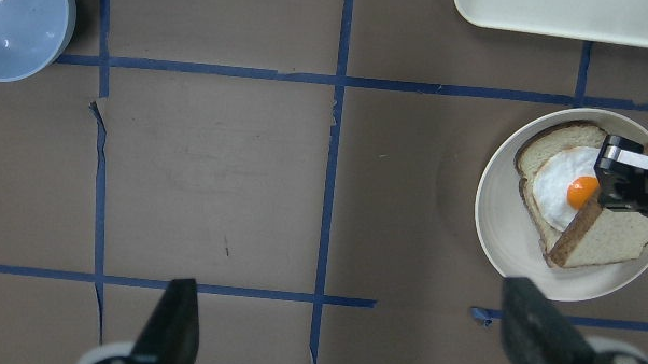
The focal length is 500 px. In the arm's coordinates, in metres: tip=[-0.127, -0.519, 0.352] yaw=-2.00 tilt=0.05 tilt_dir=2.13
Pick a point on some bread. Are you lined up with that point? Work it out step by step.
Bread: at (601, 236)
Going straight down, the gripper lands at: (328, 116)
Offset right in the image: about 0.261 m
Offset up in the image: about -0.111 m
Image right, in the arm's axes = (cos(yaw), sin(yaw)) = (cos(-2.00), sin(-2.00)) = (-0.416, -0.909)
Image up, in the arm's axes = (-sin(yaw), cos(yaw)) = (0.909, -0.416)
Move = offset right * image right + offset up * image up = 0.261 * (-0.416, -0.909) + (-0.111) * (0.909, -0.416) = (-0.209, -0.191) m
Target = tip + move = (-0.127, -0.519) + (-0.209, -0.191) = (-0.336, -0.710) m
Distance to move = sqrt((-0.209)^2 + (-0.191)^2) = 0.283 m
Lined up (within 0.02 m)? 0.283 >= 0.02, so no
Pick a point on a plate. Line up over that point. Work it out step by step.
Plate: at (508, 234)
Going straight down, the gripper lands at: (328, 116)
Offset right in the image: about 0.188 m
Offset up in the image: about -0.125 m
Image right, in the arm's axes = (cos(yaw), sin(yaw)) = (cos(-2.00), sin(-2.00)) = (-0.416, -0.909)
Image up, in the arm's axes = (-sin(yaw), cos(yaw)) = (0.909, -0.416)
Move = offset right * image right + offset up * image up = 0.188 * (-0.416, -0.909) + (-0.125) * (0.909, -0.416) = (-0.192, -0.119) m
Target = tip + move = (-0.127, -0.519) + (-0.192, -0.119) = (-0.319, -0.638) m
Distance to move = sqrt((-0.192)^2 + (-0.119)^2) = 0.226 m
Lined up to begin with (within 0.02 m)? 0.226 >= 0.02, so no
